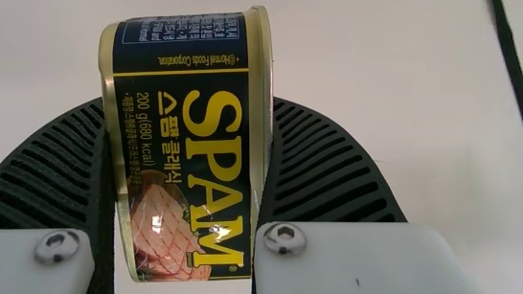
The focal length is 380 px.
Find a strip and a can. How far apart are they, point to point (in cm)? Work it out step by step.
Strip: pixel (505, 34), depth ≈ 47.1 cm
Can: pixel (188, 78), depth ≈ 10.6 cm
Offset in the image plane ≈ 37.8 cm
Depth offset = 47.1 − 10.6 = 36.5 cm
Straight-line distance = √(offset in the image plane² + depth offset²) = √(37.8² + 36.5²) = 52.5 cm
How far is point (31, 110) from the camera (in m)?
0.30
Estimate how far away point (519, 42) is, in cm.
47.4
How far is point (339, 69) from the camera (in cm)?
39.4
